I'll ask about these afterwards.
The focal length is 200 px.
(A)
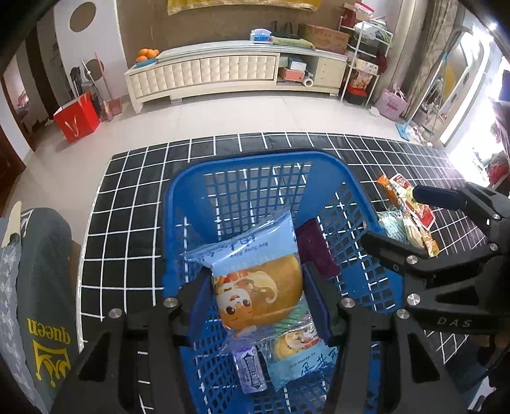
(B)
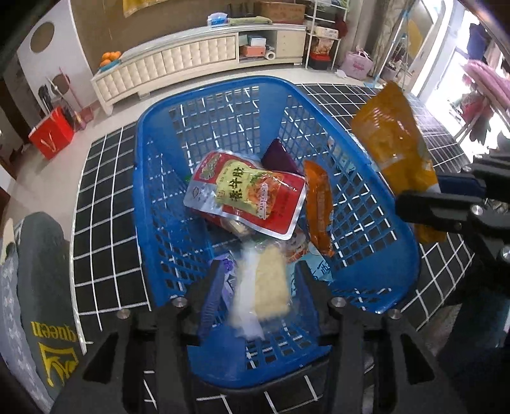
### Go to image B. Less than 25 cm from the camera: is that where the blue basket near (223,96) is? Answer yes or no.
yes

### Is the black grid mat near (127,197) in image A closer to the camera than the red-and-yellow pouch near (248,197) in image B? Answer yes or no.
no

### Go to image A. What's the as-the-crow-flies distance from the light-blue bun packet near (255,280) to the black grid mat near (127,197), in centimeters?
29.7 cm

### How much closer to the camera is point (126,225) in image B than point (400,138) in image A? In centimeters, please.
95.8 cm

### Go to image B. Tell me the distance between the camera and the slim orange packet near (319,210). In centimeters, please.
17.5 cm

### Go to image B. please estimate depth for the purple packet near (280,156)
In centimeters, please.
23.6 cm

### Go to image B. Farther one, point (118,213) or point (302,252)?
point (118,213)

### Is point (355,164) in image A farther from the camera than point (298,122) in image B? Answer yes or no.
yes

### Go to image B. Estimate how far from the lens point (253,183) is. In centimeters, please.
19.9 cm

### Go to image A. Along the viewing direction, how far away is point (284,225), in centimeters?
10.4 cm

